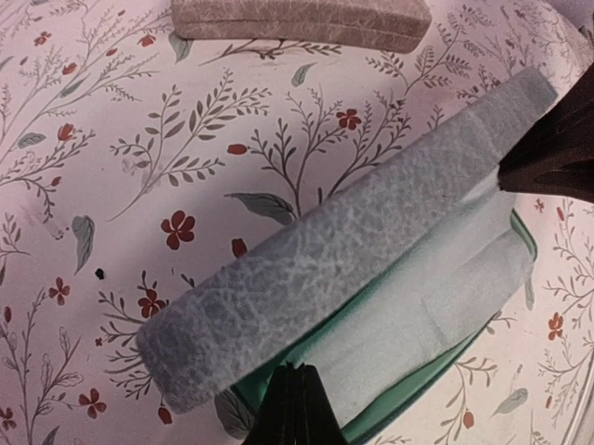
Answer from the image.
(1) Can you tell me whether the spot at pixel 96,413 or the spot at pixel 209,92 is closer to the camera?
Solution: The spot at pixel 96,413.
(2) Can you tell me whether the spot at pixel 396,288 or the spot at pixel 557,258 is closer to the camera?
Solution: The spot at pixel 396,288.
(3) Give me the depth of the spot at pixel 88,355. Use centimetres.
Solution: 11.3 cm.
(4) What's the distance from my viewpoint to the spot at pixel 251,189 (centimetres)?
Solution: 14.5 cm.
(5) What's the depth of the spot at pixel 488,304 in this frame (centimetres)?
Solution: 13.3 cm.
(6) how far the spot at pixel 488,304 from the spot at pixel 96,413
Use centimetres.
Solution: 19.3 cm.
